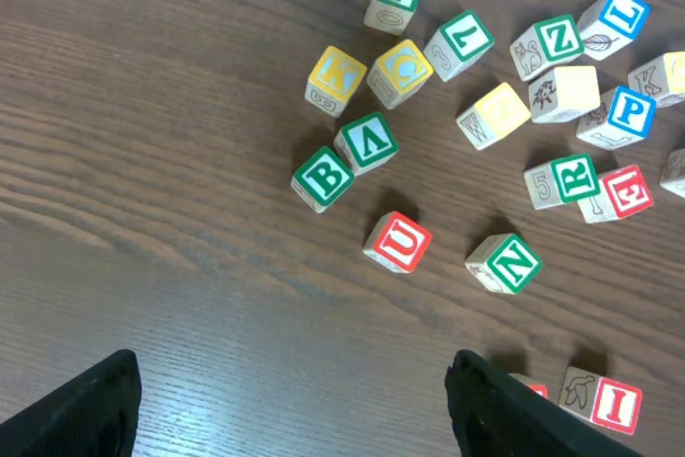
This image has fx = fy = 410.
Q1. From this photo, how wide is the block located at 336,75?
A1. 30 mm.

Q2. Find the distance between the block located at 336,75 and the camera.
A2. 273 mm.

